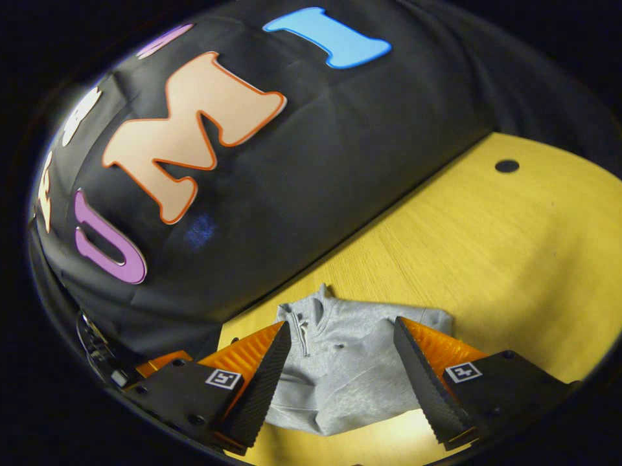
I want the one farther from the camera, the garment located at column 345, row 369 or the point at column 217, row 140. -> the point at column 217, row 140
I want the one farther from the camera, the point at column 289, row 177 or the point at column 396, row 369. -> the point at column 289, row 177
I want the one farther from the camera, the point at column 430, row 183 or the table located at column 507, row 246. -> the point at column 430, row 183
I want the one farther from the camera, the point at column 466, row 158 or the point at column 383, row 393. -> the point at column 466, row 158
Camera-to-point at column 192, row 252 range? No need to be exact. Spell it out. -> forty-five centimetres
